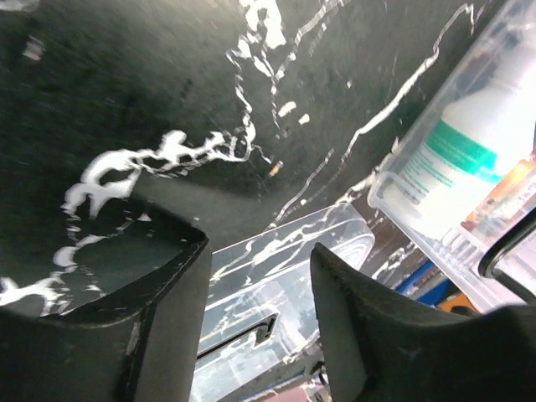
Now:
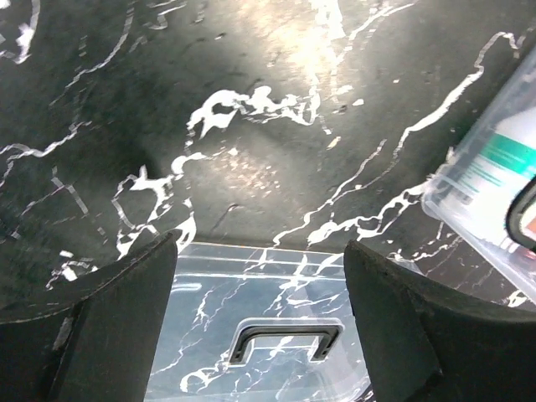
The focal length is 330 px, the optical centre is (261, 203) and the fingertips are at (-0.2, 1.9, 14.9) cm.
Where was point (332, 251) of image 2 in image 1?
[277, 263]
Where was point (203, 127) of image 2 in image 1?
[92, 205]
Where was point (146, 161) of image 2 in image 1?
[7, 271]
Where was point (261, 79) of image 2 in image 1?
[169, 124]
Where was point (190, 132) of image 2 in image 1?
[72, 216]
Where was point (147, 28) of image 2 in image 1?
out of view
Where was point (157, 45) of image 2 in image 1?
out of view
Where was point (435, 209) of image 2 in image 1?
[379, 204]
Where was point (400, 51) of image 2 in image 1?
[357, 47]
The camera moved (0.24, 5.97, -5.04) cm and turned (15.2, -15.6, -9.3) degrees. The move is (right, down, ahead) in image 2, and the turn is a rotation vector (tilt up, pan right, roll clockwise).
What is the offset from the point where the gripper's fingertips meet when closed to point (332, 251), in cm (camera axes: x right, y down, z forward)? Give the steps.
Match in image 1: (277, 263)
Lens distortion: small
Without the rotation = (277, 263) rotated by (-15.2, 15.6, 9.3) degrees = (357, 377)
Disparity in y = 377 − 251 = 126 px
Pixels from centre = 377 − 203 = 174 px
Depth = (focal length × move down − pixels from centre × move ahead) / disparity = (330 × 5.97 − 174 × (-5.04)) / 126 = (1970.1 − (-876.96)) / 126 = 2847.06 / 126 = 22.6 cm
Right of the camera = (x − centre x) × depth / focal length = (332 − 261) × 22.6 / 330 = 4.9 cm
Down from the camera = (y − centre y) × depth / focal length = (251 − 203) × 22.6 / 330 = 3.3 cm
Offset = (right, down, depth) − fingertips = (4.9, 3.3, 22.6) − (-0.2, 1.9, 14.9) = (5.1, 1.4, 7.7) cm
Between the fingers? no
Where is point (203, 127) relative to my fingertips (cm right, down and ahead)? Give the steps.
Match in image 1: (92, 205)
Lens distortion: small
Without the rotation = (92, 205) rotated by (-15.2, 15.6, 9.3) degrees = (186, 271)
Disparity in y = 271 − 127 = 144 px
Pixels from centre = 271 − 203 = 68 px
Depth = (focal length × move down − pixels from centre × move ahead) / disparity = (330 × 5.97 − 68 × (-5.04)) / 144 = (1970.1 − (-342.72)) / 144 = 2312.82 / 144 = 16.1 cm
Right of the camera = (x − centre x) × depth / focal length = (203 − 261) × 16.1 / 330 = -2.8 cm
Down from the camera = (y − centre y) × depth / focal length = (127 − 203) × 16.1 / 330 = -3.7 cm
Offset = (right, down, depth) − fingertips = (-2.8, -3.7, 16.1) − (-0.2, 1.9, 14.9) = (-2.6, -5.6, 1.2) cm
Between the fingers? no
